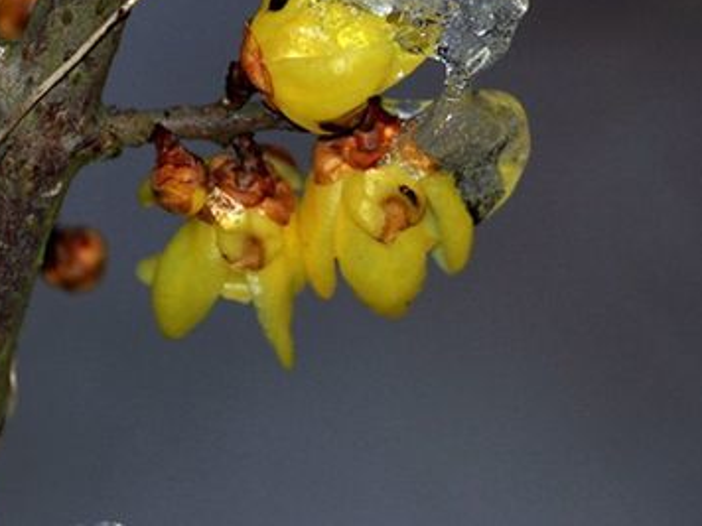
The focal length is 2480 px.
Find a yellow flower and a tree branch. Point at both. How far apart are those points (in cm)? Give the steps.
Yellow flower: pixel (231, 247), depth ≈ 22.3 cm
Tree branch: pixel (186, 125), depth ≈ 21.8 cm
Gap in the image plane ≈ 1.2 cm
Depth gap = 22.3 - 21.8 = 0.5 cm
Total distance = √(gap in the image plane² + depth gap²) = √(1.2² + 0.5²) = 1.3 cm
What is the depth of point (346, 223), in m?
0.22
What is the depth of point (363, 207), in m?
0.22
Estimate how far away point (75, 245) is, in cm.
26.4
